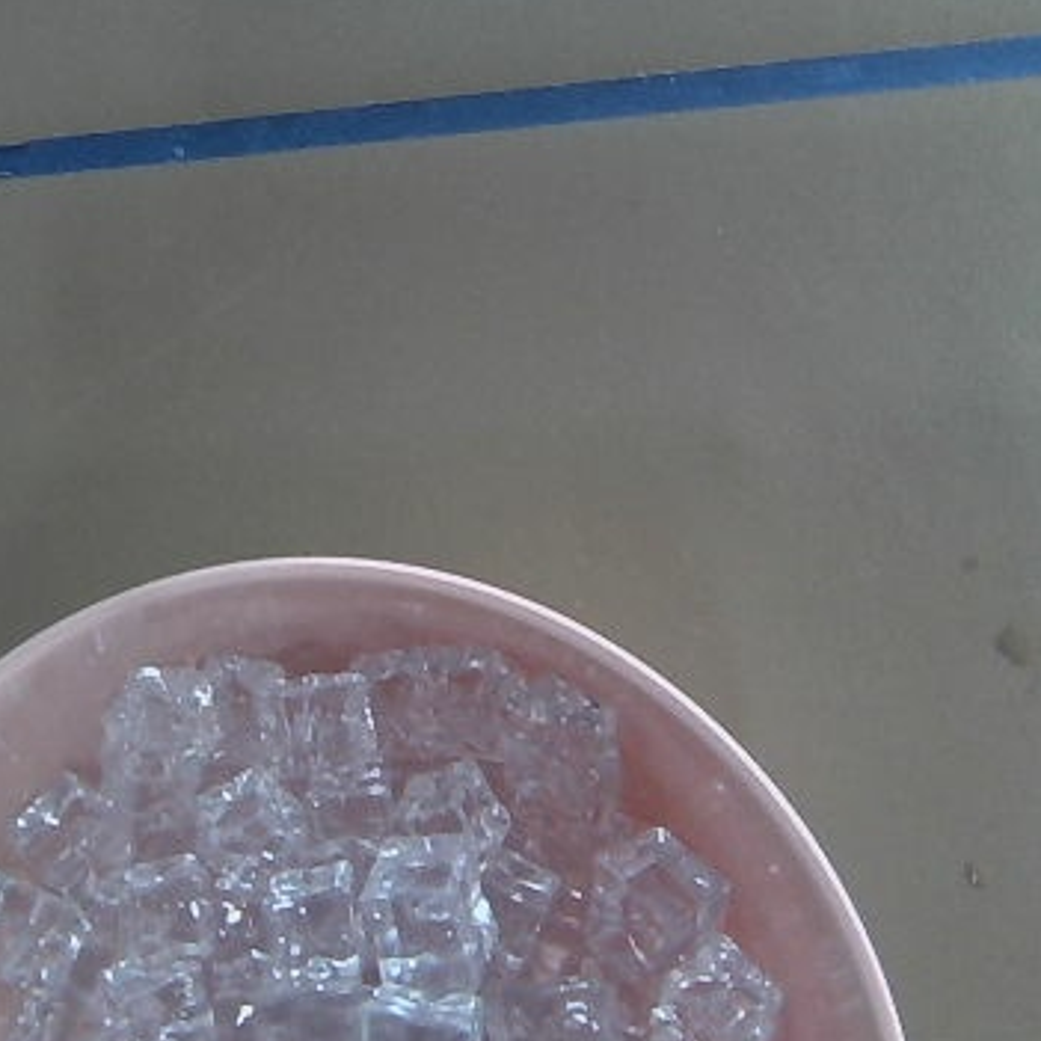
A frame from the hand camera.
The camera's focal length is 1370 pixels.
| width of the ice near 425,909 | 26 mm. |
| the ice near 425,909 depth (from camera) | 284 mm. |
